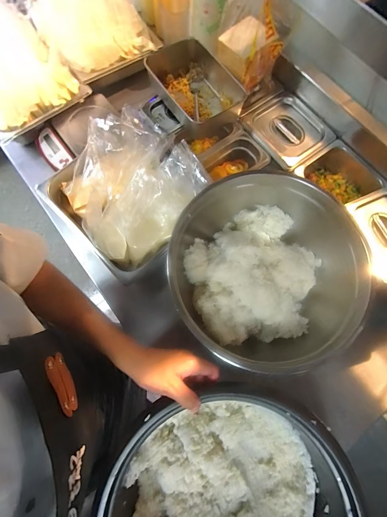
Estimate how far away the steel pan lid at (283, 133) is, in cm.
60.2
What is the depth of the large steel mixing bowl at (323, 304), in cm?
53.2
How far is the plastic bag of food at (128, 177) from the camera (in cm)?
58.1
